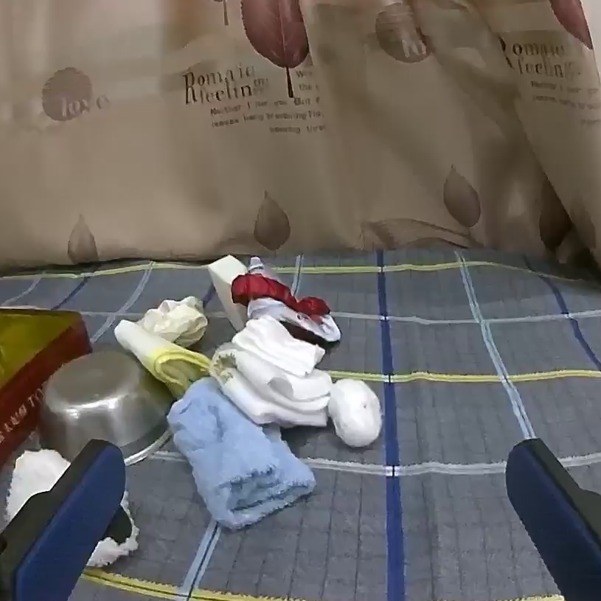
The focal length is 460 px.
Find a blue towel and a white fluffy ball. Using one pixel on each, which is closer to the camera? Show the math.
Blue towel: at (246, 473), depth ≈ 23.3 cm
White fluffy ball: at (353, 407), depth ≈ 30.1 cm
Comparison: 23.3 < 30.1
Closer: blue towel
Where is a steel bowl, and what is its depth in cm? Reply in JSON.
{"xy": [103, 394], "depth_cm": 29.6}
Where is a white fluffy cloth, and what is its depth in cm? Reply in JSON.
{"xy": [37, 470], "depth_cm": 20.4}
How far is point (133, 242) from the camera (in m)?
0.600
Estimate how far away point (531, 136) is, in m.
0.495
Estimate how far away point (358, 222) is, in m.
0.604
